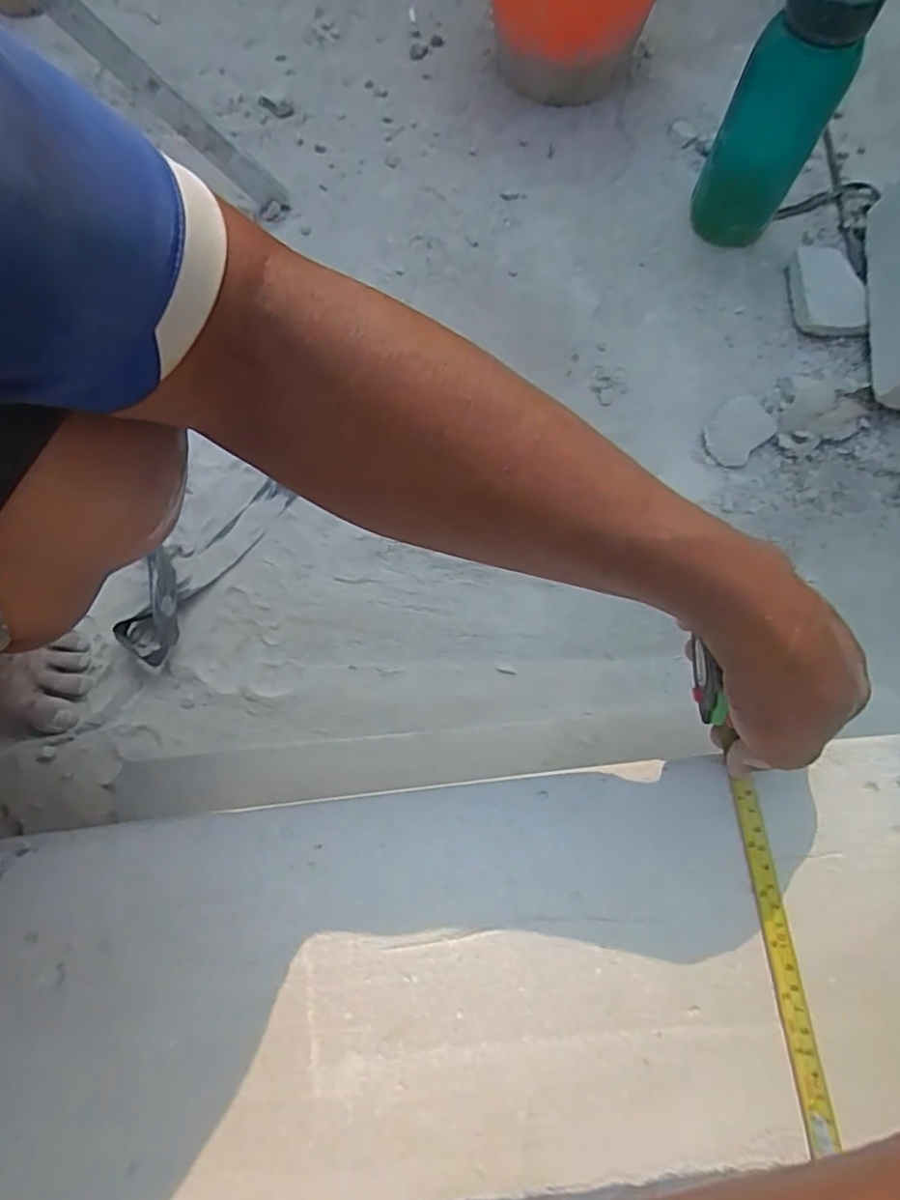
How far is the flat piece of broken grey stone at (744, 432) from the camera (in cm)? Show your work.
Edge pixels: (762, 406), (710, 458)
True span ≈ 7.5 cm
Apparent span = √((762 - 710)² + (458 - 406)²) = 74 px
Focal length ≈ 620 px
Distance = focal length · true span / apparent span = 620 · 7.5 / 74 = 62.8 cm
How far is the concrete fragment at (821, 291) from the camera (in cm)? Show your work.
Edge pixels: (826, 247), (826, 337)
True span ≈ 9.8 cm
Apparent span = 337 - 247 = 90 px
Distance = focal length · true span / apparent span = 620 · 9.8 / 90 = 67.5 cm
